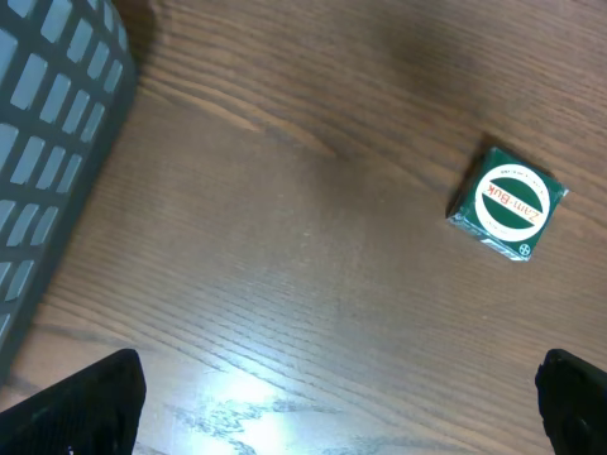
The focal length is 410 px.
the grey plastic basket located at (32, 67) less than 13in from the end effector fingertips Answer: Yes.
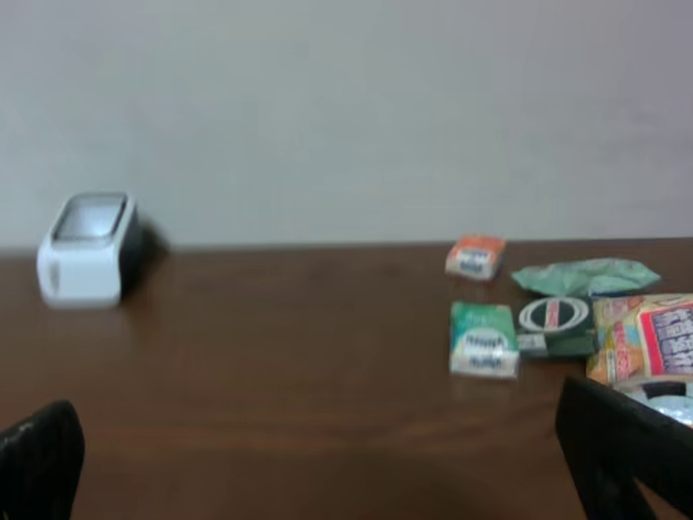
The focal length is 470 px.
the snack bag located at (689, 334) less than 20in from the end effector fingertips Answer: Yes.
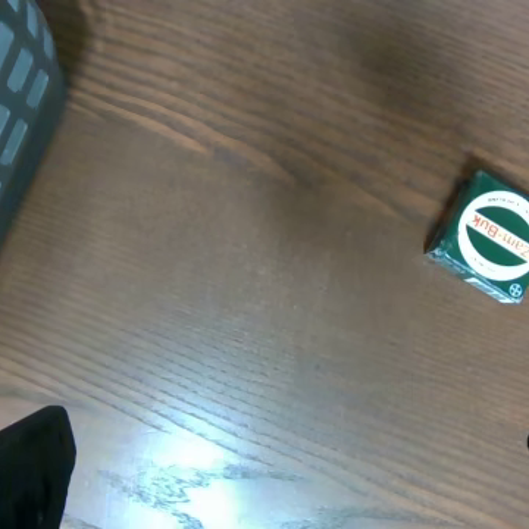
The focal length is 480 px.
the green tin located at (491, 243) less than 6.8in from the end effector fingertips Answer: No.
